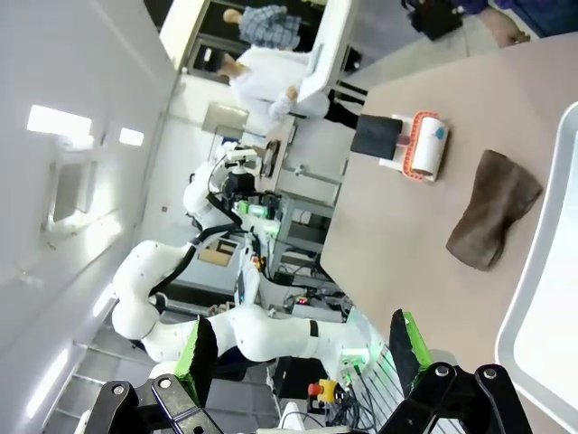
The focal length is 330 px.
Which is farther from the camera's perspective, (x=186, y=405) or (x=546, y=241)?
(x=546, y=241)

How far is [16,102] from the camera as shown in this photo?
1.375 m

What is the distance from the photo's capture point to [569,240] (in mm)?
290

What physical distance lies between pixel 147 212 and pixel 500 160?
5.795 metres

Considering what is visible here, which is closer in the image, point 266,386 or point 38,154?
point 38,154

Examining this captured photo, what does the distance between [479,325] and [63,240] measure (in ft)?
10.303

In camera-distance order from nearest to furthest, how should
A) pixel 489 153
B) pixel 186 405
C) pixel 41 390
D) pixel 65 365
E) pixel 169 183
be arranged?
1. pixel 186 405
2. pixel 489 153
3. pixel 41 390
4. pixel 65 365
5. pixel 169 183

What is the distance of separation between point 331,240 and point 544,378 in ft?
2.592

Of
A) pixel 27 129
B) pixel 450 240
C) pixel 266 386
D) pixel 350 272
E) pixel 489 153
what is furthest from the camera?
pixel 266 386

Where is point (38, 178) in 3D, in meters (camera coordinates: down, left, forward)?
(-0.322, 1.822, 1.895)

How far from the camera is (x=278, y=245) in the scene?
228.1 cm

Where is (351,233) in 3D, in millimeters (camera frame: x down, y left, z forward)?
(30, -174, 908)

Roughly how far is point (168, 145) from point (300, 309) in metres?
4.291

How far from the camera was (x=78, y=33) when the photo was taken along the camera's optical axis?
1782 millimetres

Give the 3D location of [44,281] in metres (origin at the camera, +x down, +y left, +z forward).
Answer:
(0.496, 2.069, 2.223)

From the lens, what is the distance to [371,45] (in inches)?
130.84

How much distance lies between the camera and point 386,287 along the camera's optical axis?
0.677 m

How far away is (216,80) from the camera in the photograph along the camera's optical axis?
5522mm

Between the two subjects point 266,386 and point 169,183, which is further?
point 169,183

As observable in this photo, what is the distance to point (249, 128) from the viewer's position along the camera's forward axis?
5.869m

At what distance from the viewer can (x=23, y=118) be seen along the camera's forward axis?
4.953 feet

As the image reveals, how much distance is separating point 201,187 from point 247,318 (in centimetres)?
36.6

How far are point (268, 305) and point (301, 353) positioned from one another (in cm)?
169.7
